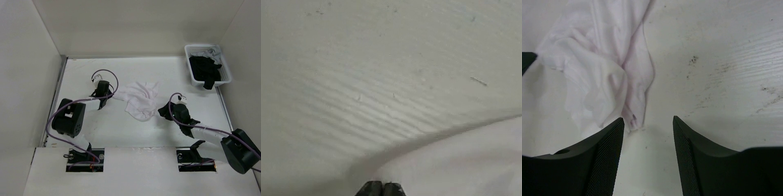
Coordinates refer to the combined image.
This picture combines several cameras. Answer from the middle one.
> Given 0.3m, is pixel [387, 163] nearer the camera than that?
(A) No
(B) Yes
(B) Yes
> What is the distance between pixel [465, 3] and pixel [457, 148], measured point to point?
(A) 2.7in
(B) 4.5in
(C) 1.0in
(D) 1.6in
(A) 2.7in
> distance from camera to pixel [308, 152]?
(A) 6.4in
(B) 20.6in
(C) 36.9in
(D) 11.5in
(A) 6.4in
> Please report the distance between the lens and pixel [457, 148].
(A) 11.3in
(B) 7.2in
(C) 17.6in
(B) 7.2in
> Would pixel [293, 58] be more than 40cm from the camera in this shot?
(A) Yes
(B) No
(B) No
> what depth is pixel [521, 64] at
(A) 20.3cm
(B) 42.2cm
(A) 20.3cm
